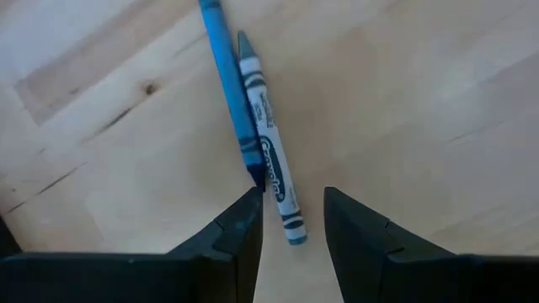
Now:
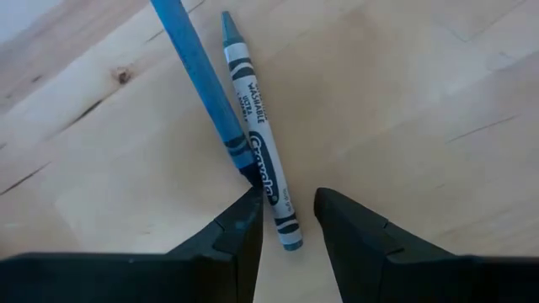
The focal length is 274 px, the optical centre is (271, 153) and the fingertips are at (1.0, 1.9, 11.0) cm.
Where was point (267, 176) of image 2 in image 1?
[274, 175]
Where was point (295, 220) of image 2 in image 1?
[299, 217]
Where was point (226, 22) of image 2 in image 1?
[241, 39]
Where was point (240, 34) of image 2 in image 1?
[253, 49]
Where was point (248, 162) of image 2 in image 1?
[257, 161]
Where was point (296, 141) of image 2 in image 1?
[301, 144]
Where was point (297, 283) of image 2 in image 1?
[301, 276]
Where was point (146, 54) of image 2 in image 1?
[171, 68]
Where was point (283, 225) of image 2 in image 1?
[288, 221]
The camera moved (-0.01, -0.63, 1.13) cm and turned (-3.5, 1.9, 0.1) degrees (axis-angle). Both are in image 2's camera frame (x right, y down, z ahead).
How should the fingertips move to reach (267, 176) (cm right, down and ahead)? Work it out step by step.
In image 1: (274, 175)
Lens distortion: small
Without the rotation = (274, 175) rotated by (3.5, -1.9, -0.1) degrees = (265, 158)
Disparity in y = 158 − 176 = -18 px
Pixels from centre = 158 − 153 = 5 px
Depth = (focal length × move down − pixels from centre × move ahead) ÷ disparity = (274 × (-0.63) − 5 × 1.13) ÷ (-18) = (-172.62 − 5.65) ÷ (-18) = -178.27 ÷ (-18) = 9.9 cm
Right of the camera = (x − centre x) × depth ÷ focal length = (267 − 271) × 9.9 ÷ 274 = -0.1 cm
Down from the camera = (y − centre y) × depth ÷ focal length = (176 − 153) × 9.9 ÷ 274 = 0.8 cm
From the fingertips = (right, down, depth) − fingertips = (-0.1, 0.8, 9.9) − (1.0, 1.9, 11.0) = (-1.1, -1.1, -1.1) cm
Between the fingers? maybe
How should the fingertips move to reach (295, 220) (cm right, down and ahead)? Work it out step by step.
In image 1: (299, 217)
Lens distortion: small
Without the rotation = (299, 217) rotated by (3.5, -1.9, -0.1) degrees = (290, 199)
Disparity in y = 199 − 220 = -21 px
Pixels from centre = 199 − 153 = 46 px
Depth = (focal length × move down − pixels from centre × move ahead) ÷ disparity = (274 × (-0.63) − 46 × 1.13) ÷ (-21) = (-172.62 − 51.98) ÷ (-21) = -224.6 ÷ (-21) = 10.7 cm
Right of the camera = (x − centre x) × depth ÷ focal length = (295 − 271) × 10.7 ÷ 274 = 0.9 cm
Down from the camera = (y − centre y) × depth ÷ focal length = (220 − 153) × 10.7 ÷ 274 = 2.6 cm
From the fingertips = (right, down, depth) − fingertips = (0.9, 2.6, 10.7) − (1.0, 1.9, 11.0) = (-0.1, 0.7, -0.3) cm
Between the fingers? yes
